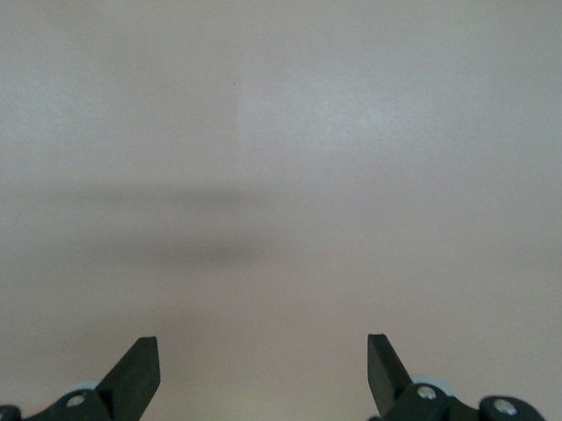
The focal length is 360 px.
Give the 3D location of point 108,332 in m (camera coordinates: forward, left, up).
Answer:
(0.644, 0.311, -0.221)

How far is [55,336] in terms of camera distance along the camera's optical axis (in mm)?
646

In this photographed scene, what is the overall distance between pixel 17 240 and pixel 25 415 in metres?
0.343

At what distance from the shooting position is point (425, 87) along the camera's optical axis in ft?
1.861

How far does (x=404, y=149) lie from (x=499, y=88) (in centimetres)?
18.0

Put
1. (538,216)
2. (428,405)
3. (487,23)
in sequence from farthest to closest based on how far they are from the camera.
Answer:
(538,216) → (487,23) → (428,405)

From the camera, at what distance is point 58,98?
57.4 centimetres

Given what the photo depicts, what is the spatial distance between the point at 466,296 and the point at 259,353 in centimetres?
38.8

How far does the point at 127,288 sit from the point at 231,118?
13.74 inches

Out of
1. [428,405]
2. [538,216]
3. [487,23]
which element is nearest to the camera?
[428,405]

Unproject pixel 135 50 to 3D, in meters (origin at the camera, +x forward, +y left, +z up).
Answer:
(0.561, 0.230, 0.252)

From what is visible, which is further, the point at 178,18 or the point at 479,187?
the point at 479,187

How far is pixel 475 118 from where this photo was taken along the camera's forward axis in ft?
1.887

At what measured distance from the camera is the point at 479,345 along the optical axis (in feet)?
2.115

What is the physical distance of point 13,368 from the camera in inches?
25.89

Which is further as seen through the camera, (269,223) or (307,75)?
(269,223)

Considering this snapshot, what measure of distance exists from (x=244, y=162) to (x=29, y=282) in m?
0.437

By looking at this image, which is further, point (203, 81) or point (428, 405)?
point (203, 81)

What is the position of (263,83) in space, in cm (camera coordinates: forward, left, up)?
(56.8, 2.9, 20.4)

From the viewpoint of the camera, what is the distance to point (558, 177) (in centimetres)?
59.0

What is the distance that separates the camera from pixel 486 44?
555mm

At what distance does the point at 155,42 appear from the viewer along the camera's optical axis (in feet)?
1.831

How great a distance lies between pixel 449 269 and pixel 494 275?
83mm
